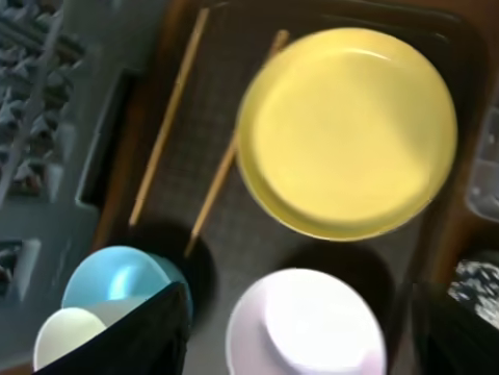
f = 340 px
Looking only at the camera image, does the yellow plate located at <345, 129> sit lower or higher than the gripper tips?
higher
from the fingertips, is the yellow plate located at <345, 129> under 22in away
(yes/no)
yes
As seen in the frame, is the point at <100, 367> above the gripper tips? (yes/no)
no
